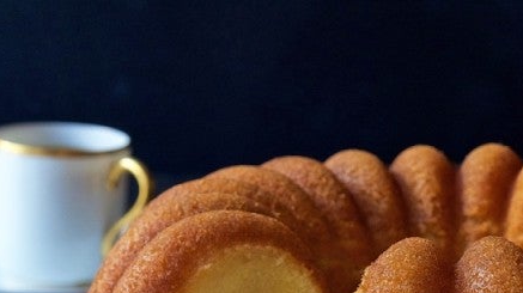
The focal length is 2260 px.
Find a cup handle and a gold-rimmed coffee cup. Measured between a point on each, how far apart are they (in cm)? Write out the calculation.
Cup handle: at (139, 197), depth ≈ 95.3 cm
Gold-rimmed coffee cup: at (58, 199), depth ≈ 96.4 cm
Difference across the image ≈ 3.6 cm
Depth difference = 96.4 - 95.3 = 1.1 cm
Total distance = sqrt(difference across the image^2 + depth difference^2) = sqrt(3.6^2 + 1.1^2) = 3.8 cm
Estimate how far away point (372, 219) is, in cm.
77.7
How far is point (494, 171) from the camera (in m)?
0.797
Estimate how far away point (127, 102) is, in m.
1.295
